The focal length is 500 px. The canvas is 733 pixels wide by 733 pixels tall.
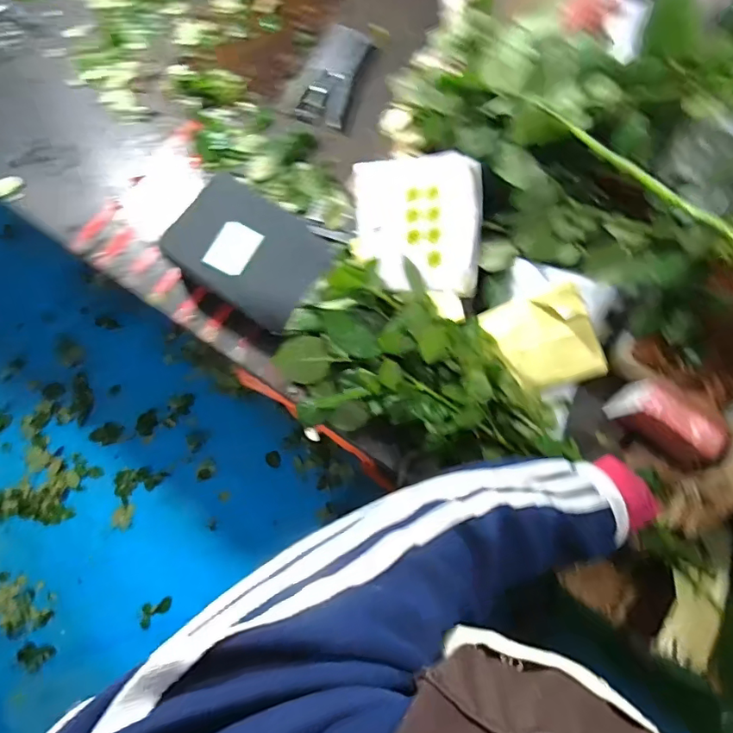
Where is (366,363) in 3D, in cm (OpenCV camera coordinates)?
(-0.1, -0.4, 62.6)

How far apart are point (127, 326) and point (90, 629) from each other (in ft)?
2.85

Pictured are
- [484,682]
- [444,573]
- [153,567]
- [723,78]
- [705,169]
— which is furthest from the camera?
[153,567]

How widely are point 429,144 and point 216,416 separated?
42.03 inches

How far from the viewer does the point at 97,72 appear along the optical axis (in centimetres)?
85.5

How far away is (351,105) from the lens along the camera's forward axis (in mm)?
789

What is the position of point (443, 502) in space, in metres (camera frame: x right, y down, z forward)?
(0.049, 0.086, 0.317)

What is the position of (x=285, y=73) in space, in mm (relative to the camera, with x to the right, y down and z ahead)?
(-131, -476, 819)

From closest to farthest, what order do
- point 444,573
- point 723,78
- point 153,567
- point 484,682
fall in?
point 484,682 < point 444,573 < point 723,78 < point 153,567

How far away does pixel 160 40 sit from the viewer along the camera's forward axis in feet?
2.84

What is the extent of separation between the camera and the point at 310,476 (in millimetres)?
1454

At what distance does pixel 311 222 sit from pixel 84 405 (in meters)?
1.17

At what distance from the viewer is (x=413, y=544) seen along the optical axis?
27.0 cm

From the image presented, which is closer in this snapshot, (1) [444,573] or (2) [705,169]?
(1) [444,573]

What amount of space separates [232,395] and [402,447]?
3.219ft

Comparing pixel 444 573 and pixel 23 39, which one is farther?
pixel 23 39

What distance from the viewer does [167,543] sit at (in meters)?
1.44

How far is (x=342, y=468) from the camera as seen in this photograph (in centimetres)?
142.9

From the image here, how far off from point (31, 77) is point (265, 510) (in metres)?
1.13

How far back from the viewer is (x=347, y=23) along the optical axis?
2.794 feet

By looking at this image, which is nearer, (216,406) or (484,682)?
(484,682)

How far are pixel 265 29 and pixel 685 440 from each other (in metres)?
0.90

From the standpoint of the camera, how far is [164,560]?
1435mm
